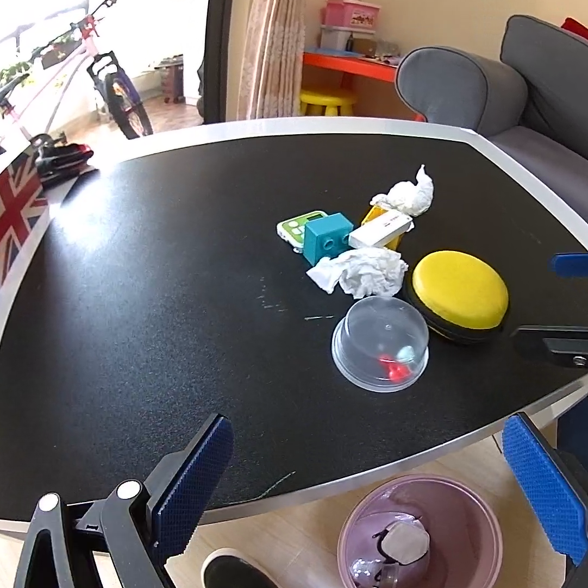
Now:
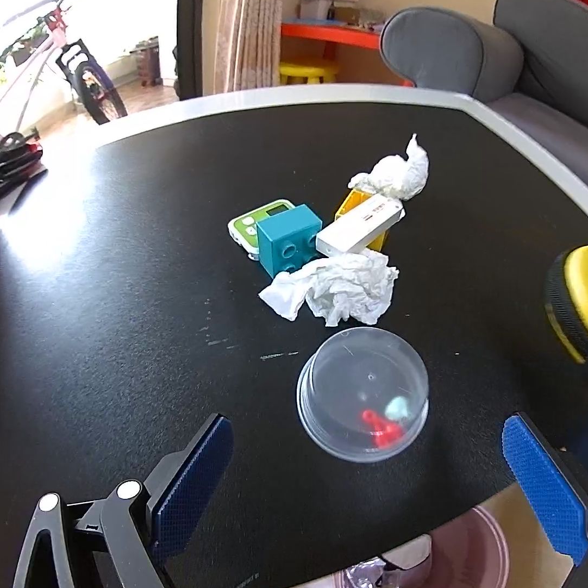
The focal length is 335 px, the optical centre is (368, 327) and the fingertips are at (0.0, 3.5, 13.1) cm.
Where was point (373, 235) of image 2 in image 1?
[390, 237]
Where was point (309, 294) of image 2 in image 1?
[342, 275]
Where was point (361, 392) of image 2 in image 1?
[379, 341]
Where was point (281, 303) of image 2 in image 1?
[322, 279]
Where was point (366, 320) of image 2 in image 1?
[383, 296]
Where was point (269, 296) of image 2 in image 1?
[313, 274]
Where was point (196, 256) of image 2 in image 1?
[247, 248]
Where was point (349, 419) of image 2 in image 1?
[372, 355]
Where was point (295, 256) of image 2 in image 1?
[332, 249]
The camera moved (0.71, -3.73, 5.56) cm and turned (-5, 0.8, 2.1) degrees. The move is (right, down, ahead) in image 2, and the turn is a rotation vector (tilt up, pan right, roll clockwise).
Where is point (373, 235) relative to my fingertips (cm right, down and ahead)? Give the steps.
Match in image 1: (390, 237)
Lens distortion: small
With the camera's turn undone = (390, 237) rotated by (5, -0.8, -2.1) degrees = (382, 204)
Shift in y = 204 − 235 = -31 px
Pixels from centre = 204 − 327 = -123 px
Depth = (focal length × move down − pixels from centre × move ahead) ÷ shift = (335 × (-3.73) − (-123) × 5.56) ÷ (-31) = (-1249.55 − (-683.88)) ÷ (-31) = -565.67 ÷ (-31) = 18.2 cm
Right of the camera ≈ 0.3 cm
Down from the camera ≈ -5.2 cm
Offset = (right, down, depth) − fingertips = (0.3, -5.2, 18.2) − (0.0, 3.5, 13.1) = (0.3, -8.7, 5.1) cm
Between the fingers? no
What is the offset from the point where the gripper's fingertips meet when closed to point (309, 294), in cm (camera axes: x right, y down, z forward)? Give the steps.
Match in image 1: (342, 275)
Lens distortion: small
With the camera's turn undone = (342, 275) rotated by (5, -0.8, -2.1) degrees = (334, 246)
Shift in y = 246 − 294 = -48 px
Pixels from centre = 246 − 327 = -81 px
Depth = (focal length × move down − pixels from centre × move ahead) ÷ shift = (335 × (-3.73) − (-81) × 5.56) ÷ (-48) = (-1249.55 − (-450.36)) ÷ (-48) = -799.19 ÷ (-48) = 16.6 cm
Right of the camera = (x − centre x) × depth ÷ focal length = (309 − 368) × 16.6 ÷ 335 = -2.9 cm
Down from the camera = (y − centre y) × depth ÷ focal length = (294 − 327) × 16.6 ÷ 335 = -1.6 cm
Offset = (right, down, depth) − fingertips = (-2.9, -1.6, 16.6) − (0.0, 3.5, 13.1) = (-2.9, -5.1, 3.5) cm
Between the fingers? no
